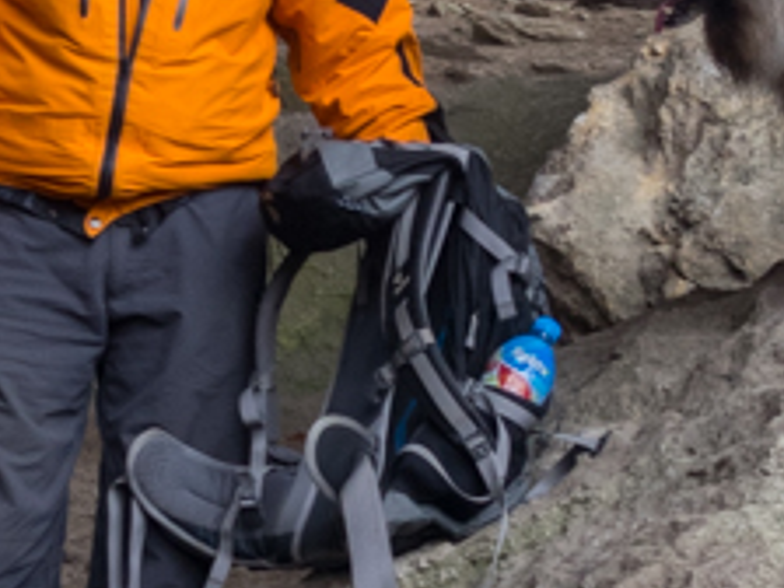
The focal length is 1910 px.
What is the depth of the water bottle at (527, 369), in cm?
318.2
